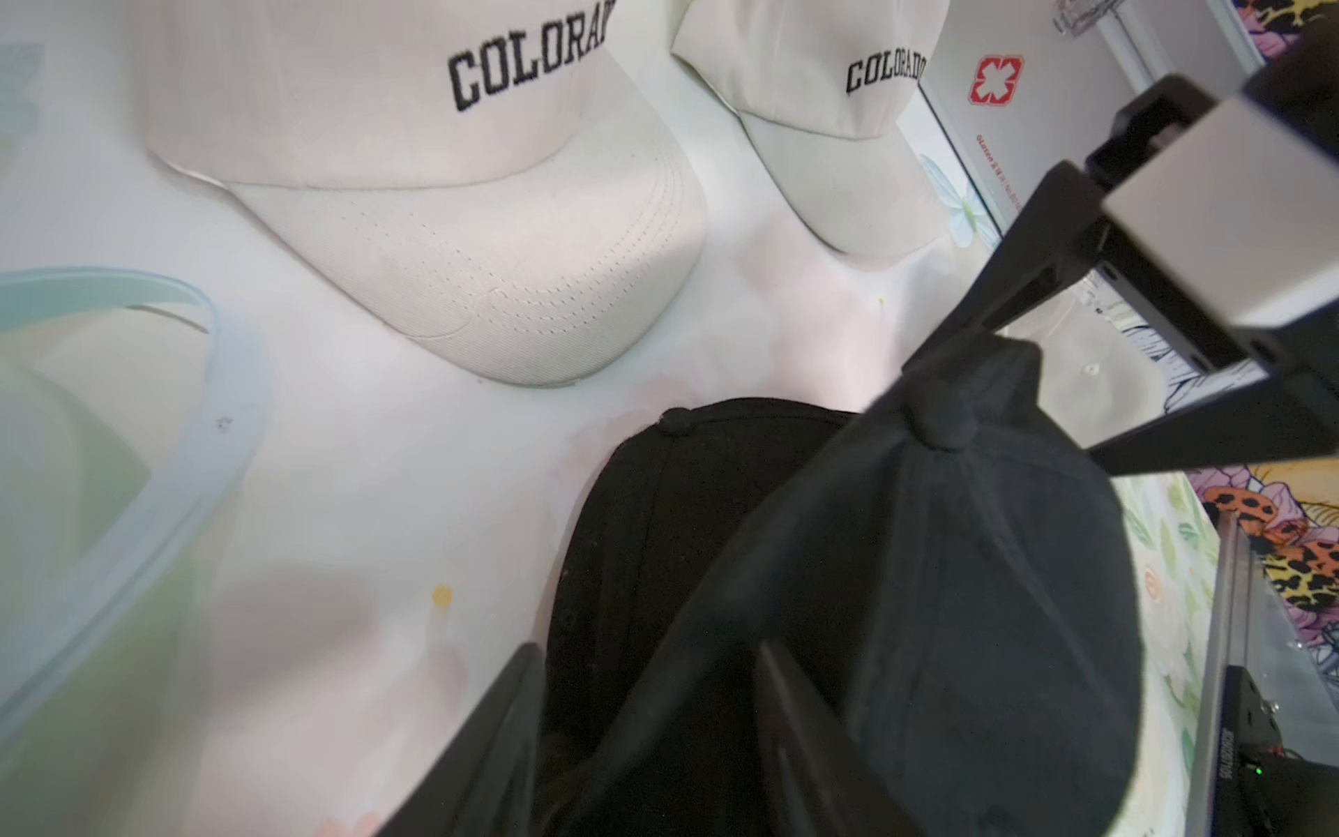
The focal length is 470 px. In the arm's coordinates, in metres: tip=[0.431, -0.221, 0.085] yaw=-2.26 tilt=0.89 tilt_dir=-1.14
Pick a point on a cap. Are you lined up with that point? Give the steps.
Cap: at (443, 144)
Where the gripper would land, going straight down: (563, 632)
Offset right in the image ≈ -0.052 m
Offset up in the image ≈ 0.145 m
Image right, in the arm's axes = (cos(yaw), sin(yaw)) = (cos(-2.26), sin(-2.26)) = (-0.636, -0.772)
Image up, in the arm's axes = (-sin(yaw), cos(yaw)) = (0.772, -0.636)
Move = offset right · image right + offset up · image up = -0.052 · (-0.636, -0.772) + 0.145 · (0.772, -0.636) = (0.145, -0.052) m
New position = tip + move = (0.431, -0.221) + (0.145, -0.052) = (0.576, -0.273) m
Distance to move = √(0.145² + (-0.052)²) = 0.154 m
Lined up (within 0.02 m)? 0.154 ≥ 0.02, so no
